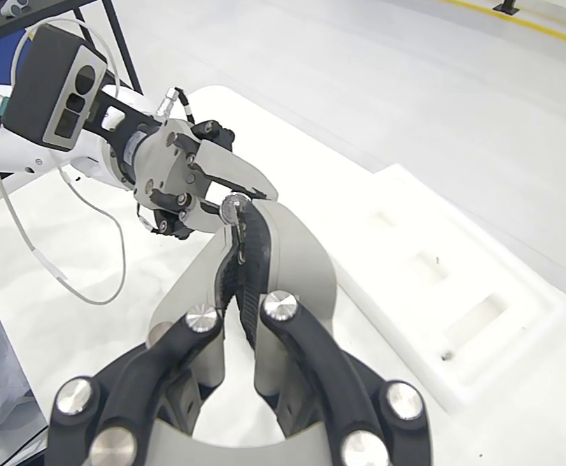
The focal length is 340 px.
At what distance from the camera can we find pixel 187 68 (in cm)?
201.0

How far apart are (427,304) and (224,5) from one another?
9.741 ft

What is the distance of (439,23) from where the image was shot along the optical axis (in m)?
2.338

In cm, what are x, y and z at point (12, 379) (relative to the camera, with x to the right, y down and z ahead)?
(-46.6, 25.5, 51.9)

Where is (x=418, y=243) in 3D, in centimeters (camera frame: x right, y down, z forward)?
(18.4, 1.6, 48.2)

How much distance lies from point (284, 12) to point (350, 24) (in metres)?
0.524

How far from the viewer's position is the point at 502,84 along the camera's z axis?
1877 mm

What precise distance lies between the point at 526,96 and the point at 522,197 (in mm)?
782

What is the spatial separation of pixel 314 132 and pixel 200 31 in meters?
1.394

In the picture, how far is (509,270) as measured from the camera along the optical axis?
45.9 cm

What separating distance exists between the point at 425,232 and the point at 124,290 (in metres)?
0.439

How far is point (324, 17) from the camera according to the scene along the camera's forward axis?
2422mm

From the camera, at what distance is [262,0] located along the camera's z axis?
2638mm

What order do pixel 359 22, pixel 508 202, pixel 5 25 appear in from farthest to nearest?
1. pixel 359 22
2. pixel 508 202
3. pixel 5 25

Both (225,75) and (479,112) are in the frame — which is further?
(225,75)

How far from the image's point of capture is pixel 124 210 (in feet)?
1.795

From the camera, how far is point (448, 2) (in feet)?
8.437

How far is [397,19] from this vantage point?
2.377 metres

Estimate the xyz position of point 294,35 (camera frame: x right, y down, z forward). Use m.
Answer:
(0.063, -1.333, 2.244)

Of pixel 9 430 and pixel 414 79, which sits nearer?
pixel 9 430

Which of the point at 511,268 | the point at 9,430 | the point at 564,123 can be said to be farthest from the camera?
the point at 564,123

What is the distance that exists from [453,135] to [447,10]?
59.94 inches

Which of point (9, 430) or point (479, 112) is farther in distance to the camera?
point (479, 112)
